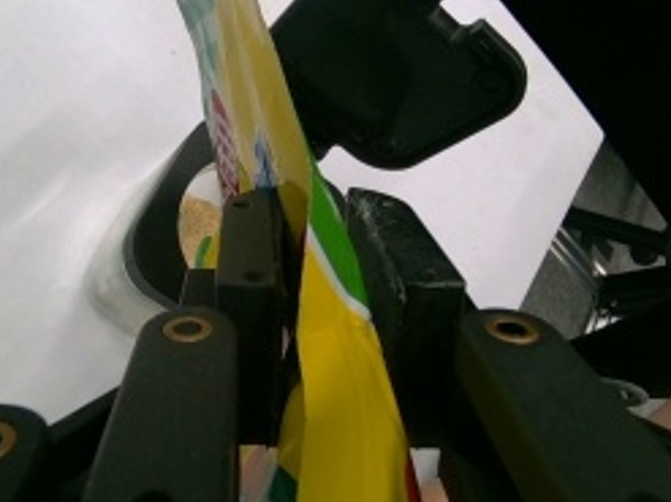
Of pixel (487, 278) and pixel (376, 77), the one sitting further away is pixel (487, 278).
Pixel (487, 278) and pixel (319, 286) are 12.6 inches apart.
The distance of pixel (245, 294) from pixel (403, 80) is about 5.2 inches.
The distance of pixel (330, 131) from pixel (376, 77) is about 1.3 inches.
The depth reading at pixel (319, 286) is 3.4 inches.
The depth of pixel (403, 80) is 7.6 inches.
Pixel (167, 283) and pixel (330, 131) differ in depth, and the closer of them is pixel (167, 283).
